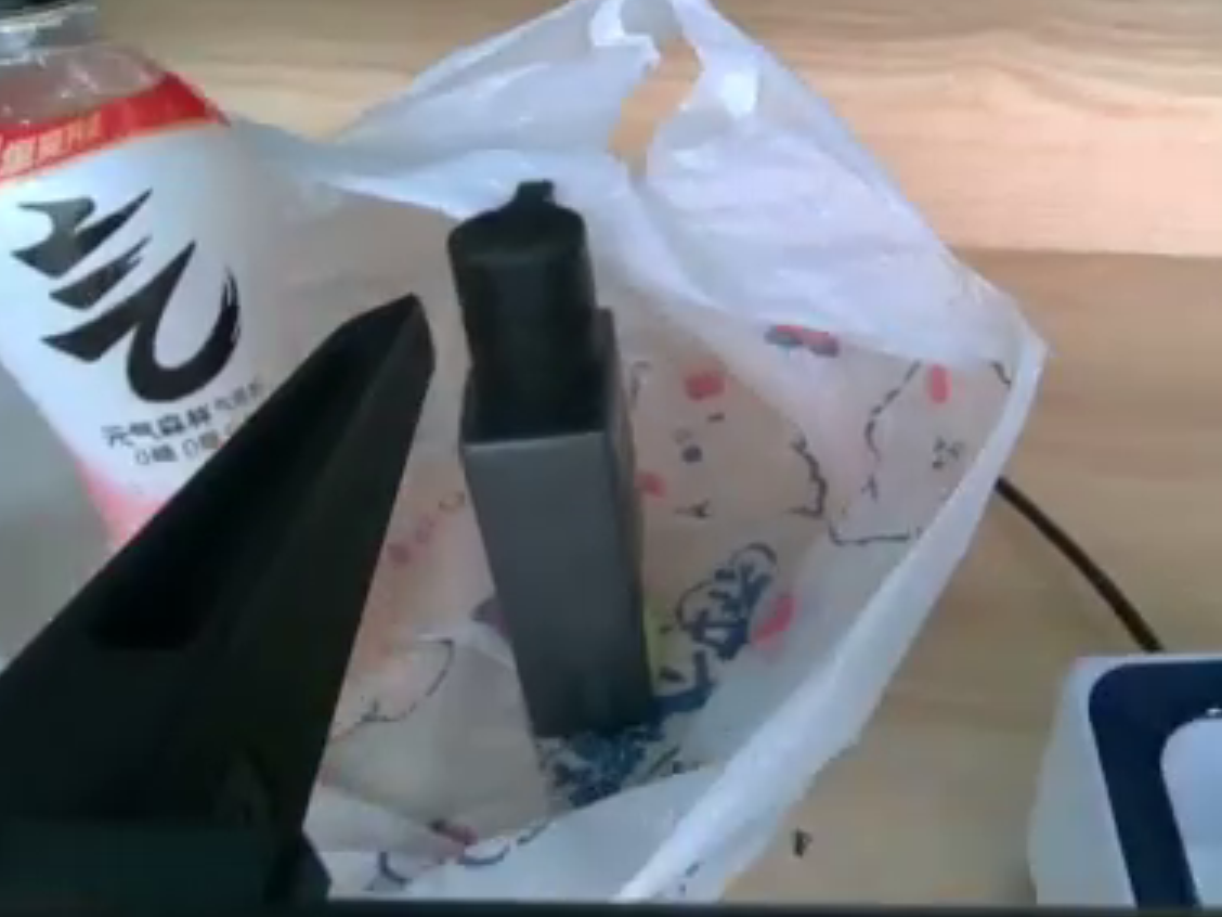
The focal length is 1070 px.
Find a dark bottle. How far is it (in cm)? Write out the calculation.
Pixel: (541, 414)
Edges: (467, 471), (628, 448)
Size in the image = √((628 - 467)² + (471 - 448)²) = 163 px
Actual size ≈ 3.5 cm
Depth = focal length × actual size / size in the image = 1070 × 3.5 / 163 = 23.0 cm
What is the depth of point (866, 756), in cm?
29.3
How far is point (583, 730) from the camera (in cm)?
28.2
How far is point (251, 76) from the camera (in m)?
0.534
